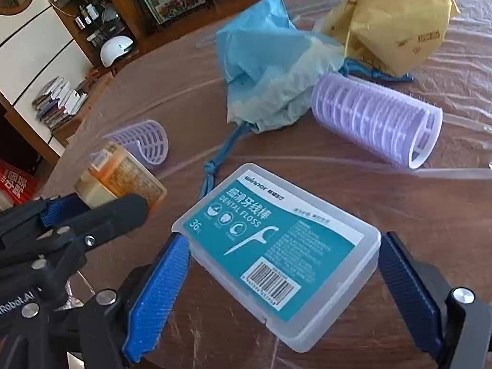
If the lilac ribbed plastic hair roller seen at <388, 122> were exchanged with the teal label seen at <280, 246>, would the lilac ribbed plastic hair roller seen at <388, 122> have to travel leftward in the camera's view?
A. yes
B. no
A
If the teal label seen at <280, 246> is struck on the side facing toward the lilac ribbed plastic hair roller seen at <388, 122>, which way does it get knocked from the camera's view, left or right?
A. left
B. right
A
